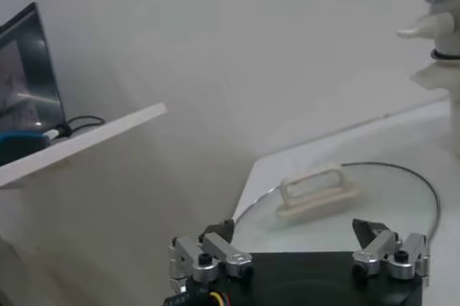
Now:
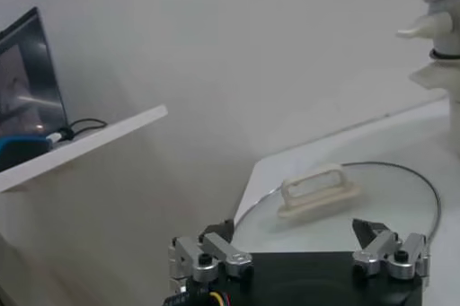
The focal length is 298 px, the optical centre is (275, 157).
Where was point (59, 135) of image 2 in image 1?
[56, 132]
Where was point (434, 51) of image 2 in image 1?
[435, 51]
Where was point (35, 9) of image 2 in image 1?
[34, 4]
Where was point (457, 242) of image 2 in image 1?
[457, 243]
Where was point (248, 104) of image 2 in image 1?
[247, 103]
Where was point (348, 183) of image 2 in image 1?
[347, 183]
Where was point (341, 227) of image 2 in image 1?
[341, 227]
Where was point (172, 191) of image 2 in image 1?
[171, 190]
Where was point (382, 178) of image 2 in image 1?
[381, 178]
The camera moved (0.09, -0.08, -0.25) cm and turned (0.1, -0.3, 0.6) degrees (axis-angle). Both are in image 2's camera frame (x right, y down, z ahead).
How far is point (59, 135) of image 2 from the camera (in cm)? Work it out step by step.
Same point in image 1: (56, 132)
Lens distortion: small
Without the rotation = (56, 132) rotated by (-0.1, 0.3, -0.6) degrees = (58, 135)
Shift in x = 58 - 59 = -1 px, too small to triangulate
Depth by eye ≈ 46.8 cm
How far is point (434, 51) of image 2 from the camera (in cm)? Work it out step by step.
Same point in image 1: (435, 51)
Lens distortion: small
Without the rotation = (435, 51) rotated by (-0.1, 0.3, -0.6) degrees = (436, 50)
Shift in x = 436 - 434 = 2 px, too small to triangulate
Depth by eye ≈ 37.8 cm
